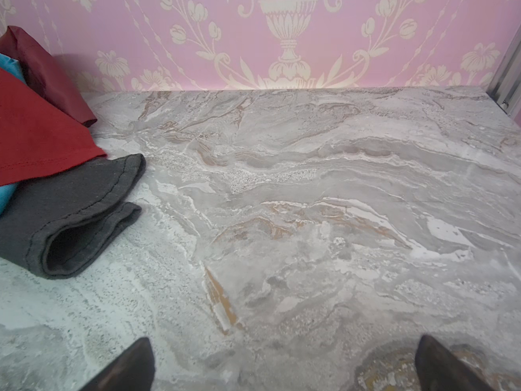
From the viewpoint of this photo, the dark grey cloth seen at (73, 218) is 20.7 cm away.
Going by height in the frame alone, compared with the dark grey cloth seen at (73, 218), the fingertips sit lower.
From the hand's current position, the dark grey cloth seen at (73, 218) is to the left.
